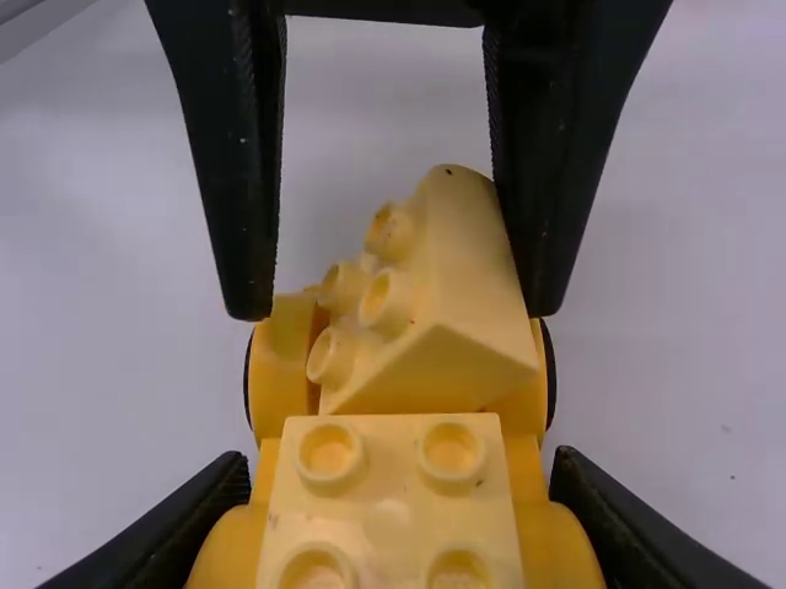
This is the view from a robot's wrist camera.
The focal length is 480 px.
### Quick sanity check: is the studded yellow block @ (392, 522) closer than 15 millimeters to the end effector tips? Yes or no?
no

